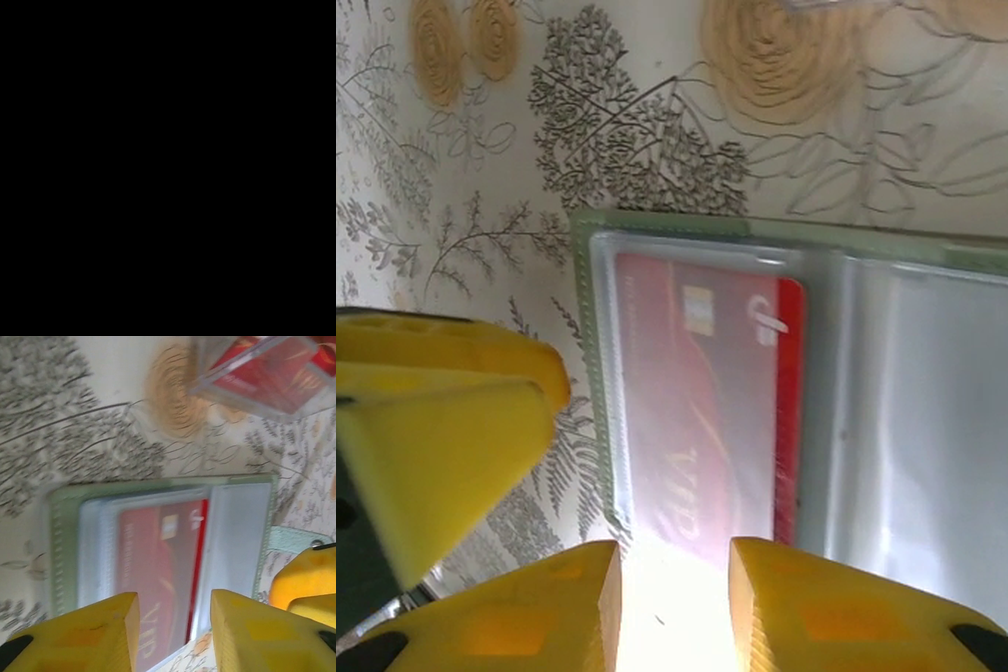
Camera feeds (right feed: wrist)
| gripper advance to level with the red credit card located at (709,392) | 4.7 cm |
